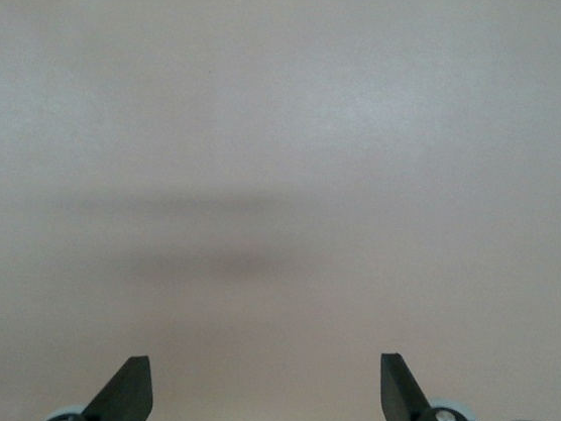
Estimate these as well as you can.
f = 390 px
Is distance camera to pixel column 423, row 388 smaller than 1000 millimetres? Yes
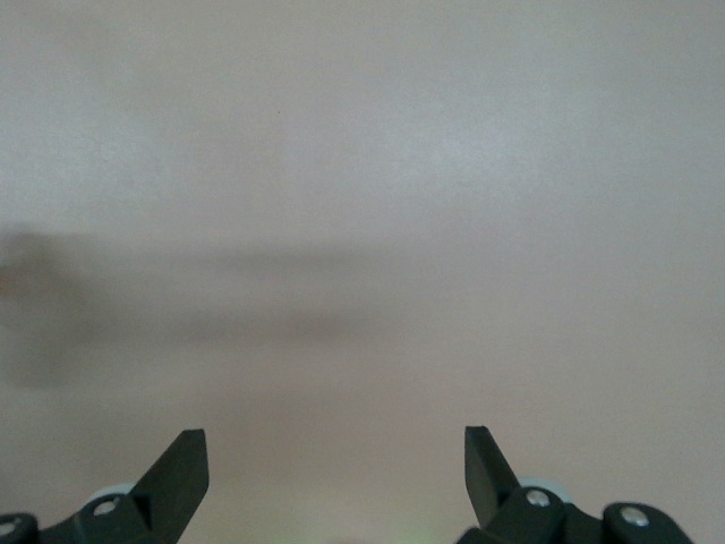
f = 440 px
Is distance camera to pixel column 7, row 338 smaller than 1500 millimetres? Yes
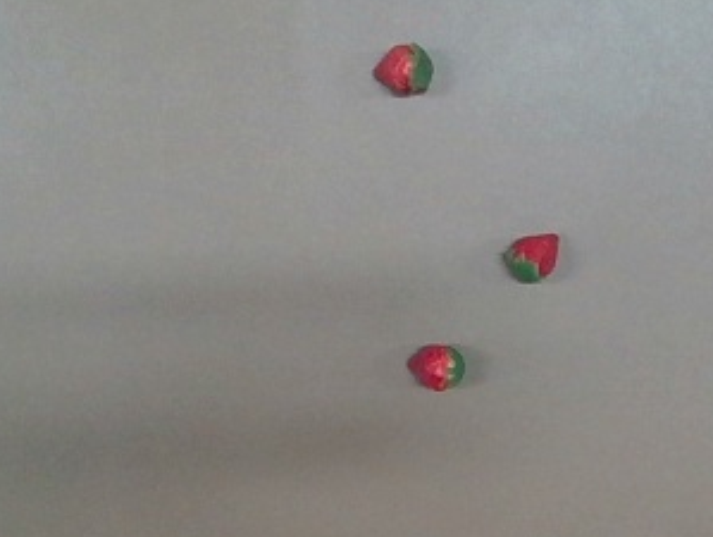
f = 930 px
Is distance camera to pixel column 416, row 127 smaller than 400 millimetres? No
